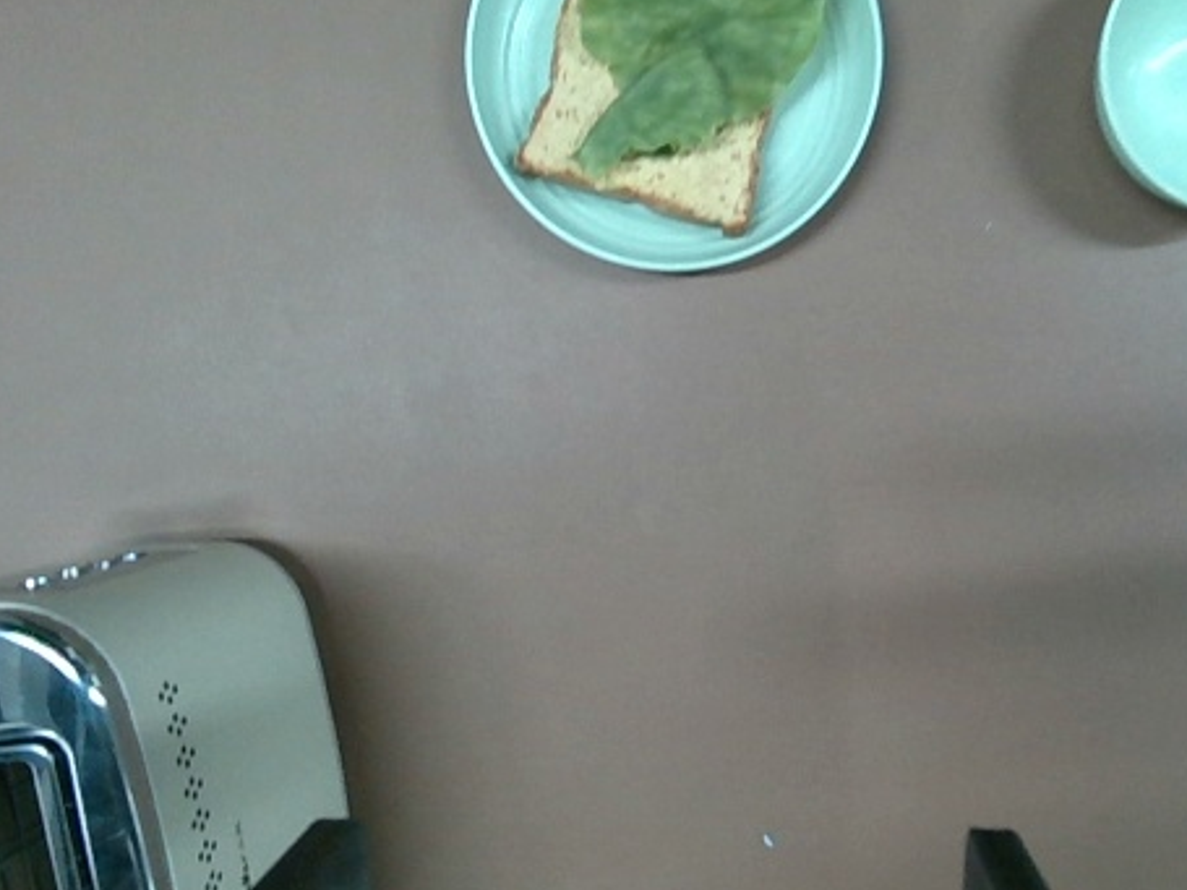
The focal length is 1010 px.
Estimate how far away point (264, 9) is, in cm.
50.6
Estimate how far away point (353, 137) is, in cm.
51.1
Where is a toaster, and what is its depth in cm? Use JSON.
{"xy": [110, 726], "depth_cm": 36.4}
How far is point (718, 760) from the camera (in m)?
0.539
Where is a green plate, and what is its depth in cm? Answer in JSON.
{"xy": [823, 118], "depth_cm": 49.6}
